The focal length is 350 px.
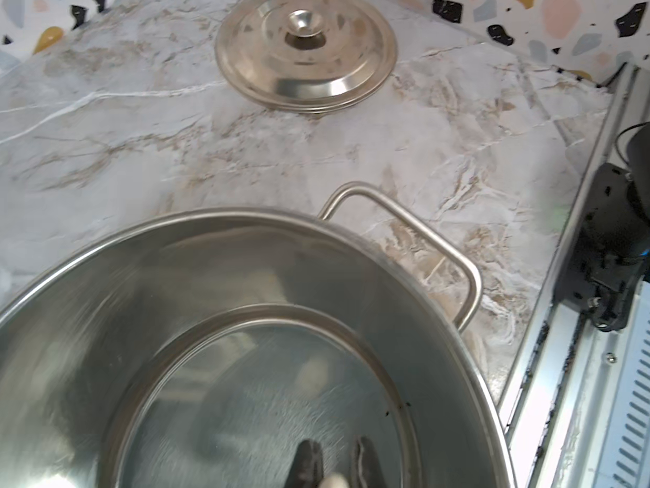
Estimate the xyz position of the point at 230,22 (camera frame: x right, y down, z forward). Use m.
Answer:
(-0.139, -0.307, 0.543)

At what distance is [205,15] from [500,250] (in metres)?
0.528

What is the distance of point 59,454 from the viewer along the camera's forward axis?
0.771ft

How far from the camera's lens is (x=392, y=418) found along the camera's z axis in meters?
0.305

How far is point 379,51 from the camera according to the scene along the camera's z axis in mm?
519

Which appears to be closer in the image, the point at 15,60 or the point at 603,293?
the point at 603,293

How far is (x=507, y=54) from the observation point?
0.533 meters

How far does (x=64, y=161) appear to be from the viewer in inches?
16.76

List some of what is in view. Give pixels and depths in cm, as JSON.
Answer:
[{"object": "lid", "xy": [306, 48], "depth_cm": 50.4}]

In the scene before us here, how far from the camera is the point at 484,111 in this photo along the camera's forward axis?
0.481 meters

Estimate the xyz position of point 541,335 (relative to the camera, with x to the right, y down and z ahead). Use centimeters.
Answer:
(22.2, 8.9, 35.2)

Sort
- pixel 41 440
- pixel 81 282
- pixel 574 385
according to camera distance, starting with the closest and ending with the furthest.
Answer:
pixel 81 282
pixel 41 440
pixel 574 385

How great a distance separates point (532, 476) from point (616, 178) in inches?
13.43

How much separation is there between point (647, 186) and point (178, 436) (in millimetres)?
447

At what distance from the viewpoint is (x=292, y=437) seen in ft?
0.982

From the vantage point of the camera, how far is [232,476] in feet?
0.942

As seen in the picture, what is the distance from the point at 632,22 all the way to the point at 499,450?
0.626m

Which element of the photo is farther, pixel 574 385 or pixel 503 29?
pixel 503 29
